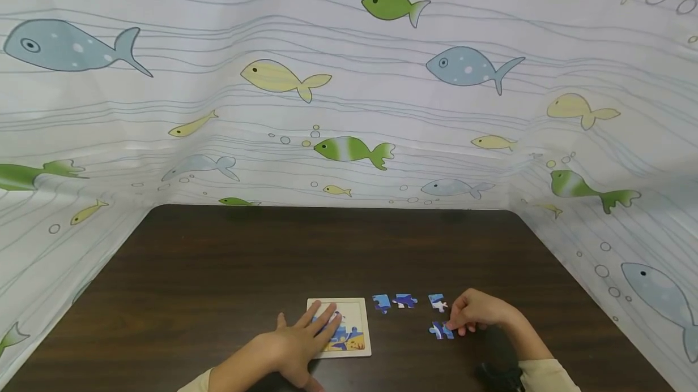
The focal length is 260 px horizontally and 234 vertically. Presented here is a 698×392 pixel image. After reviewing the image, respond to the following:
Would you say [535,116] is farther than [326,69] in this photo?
Yes

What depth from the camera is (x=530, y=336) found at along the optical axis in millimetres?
383

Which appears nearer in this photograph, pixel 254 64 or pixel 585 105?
pixel 254 64

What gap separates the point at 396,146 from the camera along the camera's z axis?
21.92 inches

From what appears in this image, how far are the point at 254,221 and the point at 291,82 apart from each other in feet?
1.269

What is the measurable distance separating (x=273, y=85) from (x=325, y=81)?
0.291ft

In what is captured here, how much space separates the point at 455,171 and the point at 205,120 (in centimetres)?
52.1

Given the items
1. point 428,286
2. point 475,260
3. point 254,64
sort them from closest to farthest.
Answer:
1. point 254,64
2. point 428,286
3. point 475,260

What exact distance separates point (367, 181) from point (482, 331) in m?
0.391

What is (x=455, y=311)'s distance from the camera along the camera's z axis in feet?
1.610

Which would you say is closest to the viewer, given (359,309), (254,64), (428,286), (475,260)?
(254,64)

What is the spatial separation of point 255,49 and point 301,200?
38.3cm

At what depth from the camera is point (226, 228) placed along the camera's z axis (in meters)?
0.630

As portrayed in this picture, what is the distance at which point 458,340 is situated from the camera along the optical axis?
0.462 meters

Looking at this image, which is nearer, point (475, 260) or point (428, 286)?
point (428, 286)

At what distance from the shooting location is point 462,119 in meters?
0.504

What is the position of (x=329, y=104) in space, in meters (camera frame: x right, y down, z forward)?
(-0.035, -0.188, 0.482)

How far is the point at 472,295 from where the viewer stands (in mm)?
466

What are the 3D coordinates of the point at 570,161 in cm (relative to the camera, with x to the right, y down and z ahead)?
(48.8, -8.4, 57.5)

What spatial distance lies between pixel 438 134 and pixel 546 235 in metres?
0.437

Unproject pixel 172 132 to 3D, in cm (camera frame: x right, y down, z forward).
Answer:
(-30.1, -12.1, 44.7)

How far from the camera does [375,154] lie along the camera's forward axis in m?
0.573

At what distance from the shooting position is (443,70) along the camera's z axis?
45.2 centimetres
